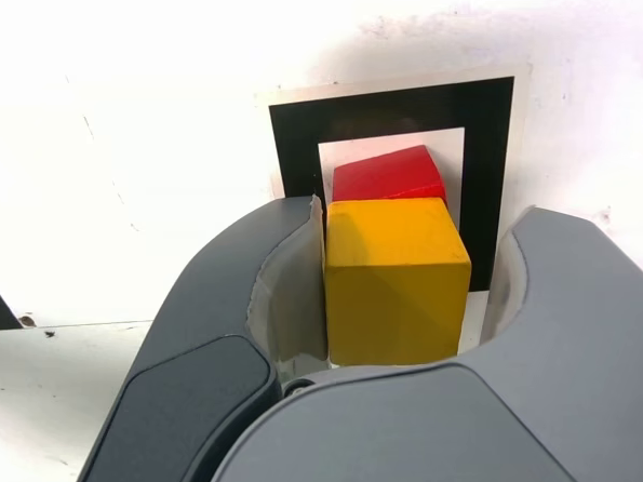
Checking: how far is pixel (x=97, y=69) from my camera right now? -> 16.6 centimeters
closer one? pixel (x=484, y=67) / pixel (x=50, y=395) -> pixel (x=484, y=67)
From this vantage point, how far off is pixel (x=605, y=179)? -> 18.5 centimeters
